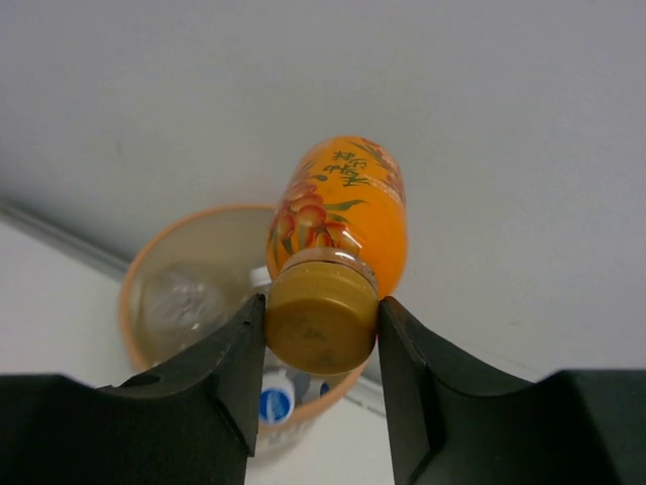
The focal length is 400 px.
farther from camera: the orange bottle at (x=342, y=212) than the spot at (x=267, y=113)? Answer: No.
Is the spot at (x=192, y=74) set back farther from the camera than the spot at (x=501, y=386)? Answer: Yes.
Give me the depth of the spot at (x=290, y=243). Use mm. Answer: Approximately 161 millimetres.
Need depth of the spot at (x=571, y=288) from the camera. Use mm. Answer: Approximately 414 millimetres.
For this image, determine the depth of the spot at (x=357, y=52). Use mm. Answer: Approximately 347 millimetres.
